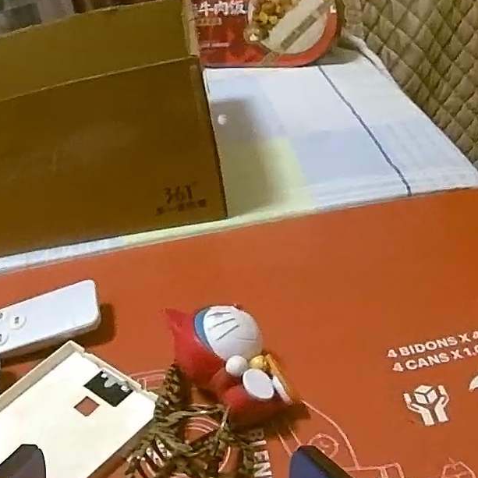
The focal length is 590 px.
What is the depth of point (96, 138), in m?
0.382
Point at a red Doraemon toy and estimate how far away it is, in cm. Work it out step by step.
Pixel: (218, 349)
Edges: (199, 310), (256, 424)
Size in the image = √((256 − 199)² + (424 − 310)²) = 127 px
Actual size ≈ 6.4 cm
Depth = focal length × actual size / size in the image = 590 × 6.4 / 127 = 29.7 cm
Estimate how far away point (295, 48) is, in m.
0.625
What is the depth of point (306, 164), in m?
0.473
